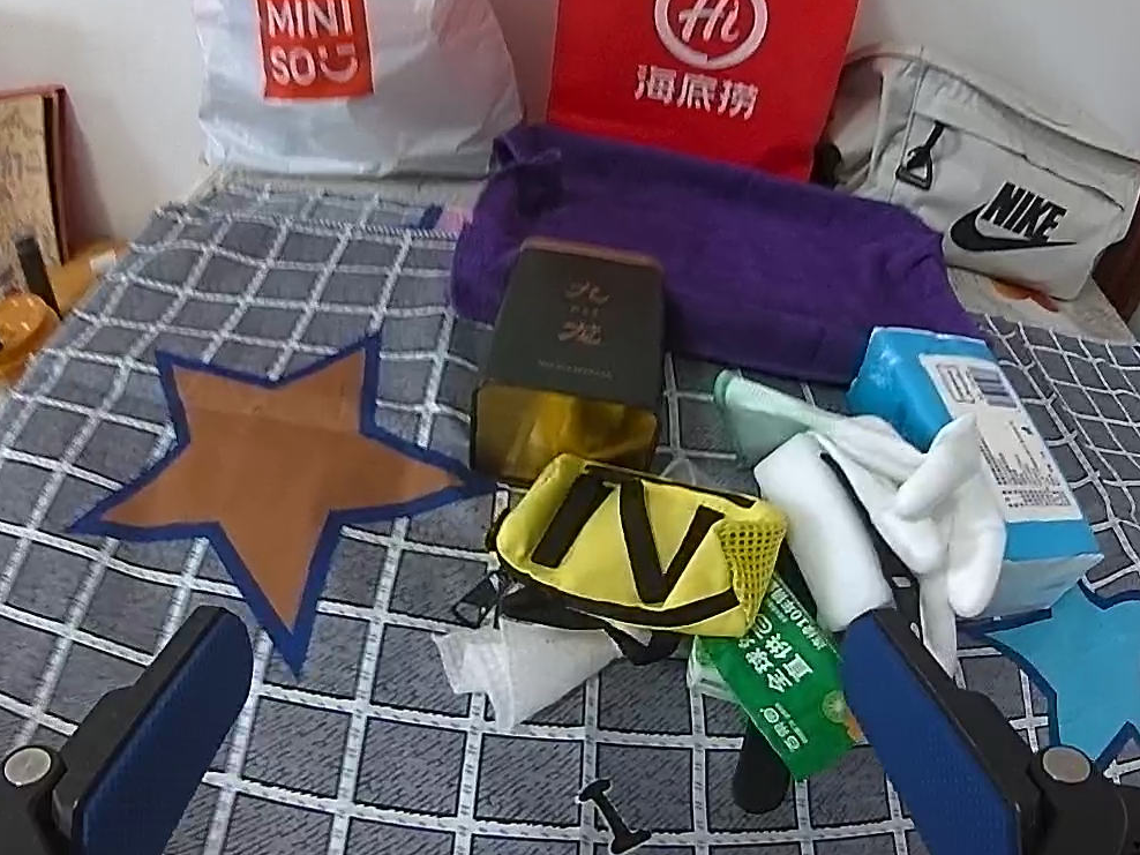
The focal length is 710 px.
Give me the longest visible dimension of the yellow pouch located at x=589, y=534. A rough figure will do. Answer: 10 cm
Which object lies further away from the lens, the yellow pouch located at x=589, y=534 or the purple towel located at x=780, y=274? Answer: The purple towel
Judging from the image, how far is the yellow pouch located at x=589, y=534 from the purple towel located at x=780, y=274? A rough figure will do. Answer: 30 cm
